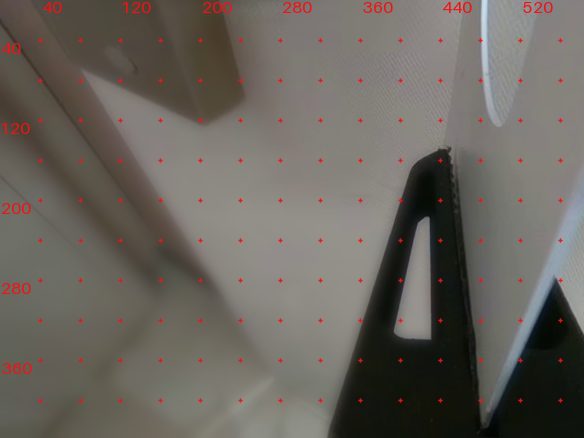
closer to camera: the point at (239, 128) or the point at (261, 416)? The point at (239, 128)
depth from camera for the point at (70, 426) 1080 millimetres
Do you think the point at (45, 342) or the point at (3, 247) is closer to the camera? The point at (3, 247)
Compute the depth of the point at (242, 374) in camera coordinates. 1030 millimetres
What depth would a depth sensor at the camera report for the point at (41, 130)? 729 millimetres
